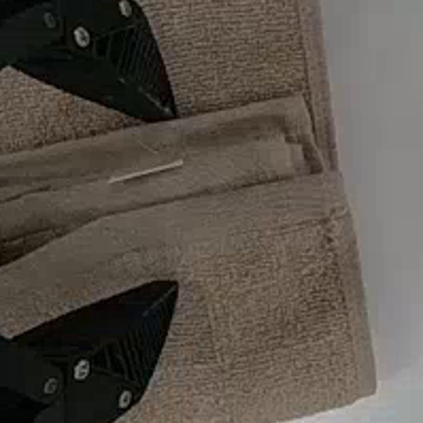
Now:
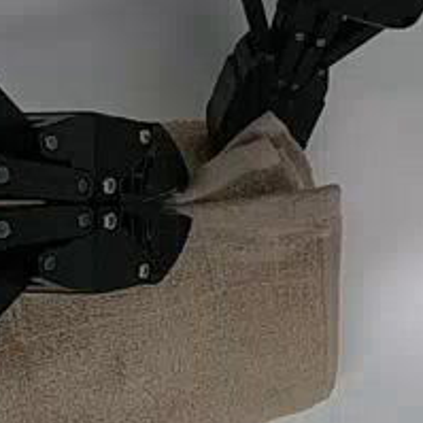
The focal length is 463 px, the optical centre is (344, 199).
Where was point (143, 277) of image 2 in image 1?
on the gripper
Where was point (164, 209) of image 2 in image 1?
moved
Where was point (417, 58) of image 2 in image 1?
out of view
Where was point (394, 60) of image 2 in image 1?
out of view
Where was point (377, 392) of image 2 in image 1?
out of view
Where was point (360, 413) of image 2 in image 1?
out of view
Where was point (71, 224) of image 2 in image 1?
on the gripper
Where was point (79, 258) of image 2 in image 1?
on the gripper
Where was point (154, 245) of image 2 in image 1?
on the gripper
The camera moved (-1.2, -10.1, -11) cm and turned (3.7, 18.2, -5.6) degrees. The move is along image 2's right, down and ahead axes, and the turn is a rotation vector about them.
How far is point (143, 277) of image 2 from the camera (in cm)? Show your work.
Match in image 1: it moves with the camera, so can't triangulate
Depth ~ 15.9 cm
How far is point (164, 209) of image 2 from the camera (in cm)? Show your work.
Match in image 1: it moved, so can't triangulate
Depth ~ 17.7 cm
